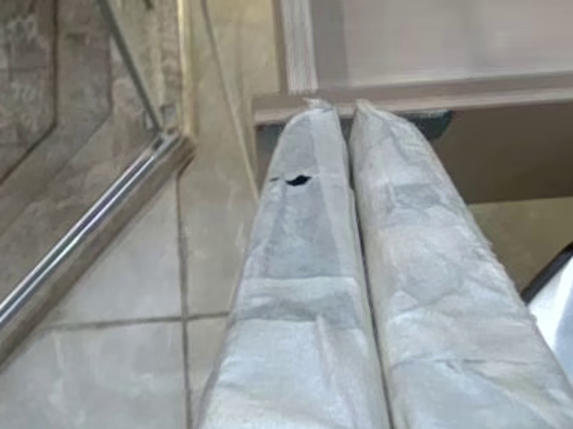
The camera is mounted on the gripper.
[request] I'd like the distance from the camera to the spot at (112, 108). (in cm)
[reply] 85.9 centimetres.
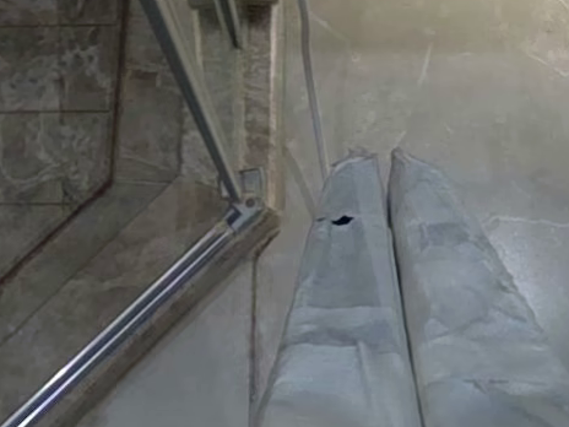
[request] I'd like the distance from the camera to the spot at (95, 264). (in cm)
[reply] 59.7 centimetres.
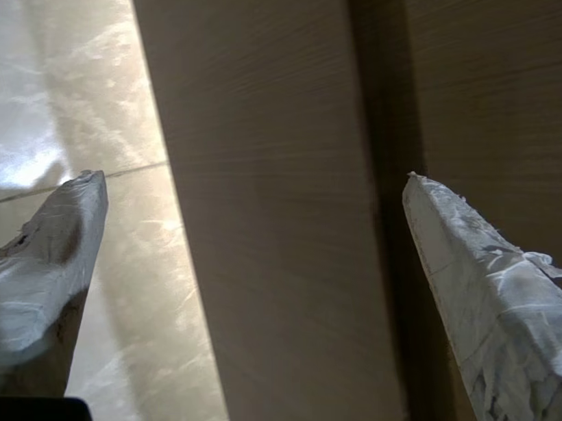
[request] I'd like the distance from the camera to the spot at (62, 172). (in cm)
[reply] 54.0 centimetres.
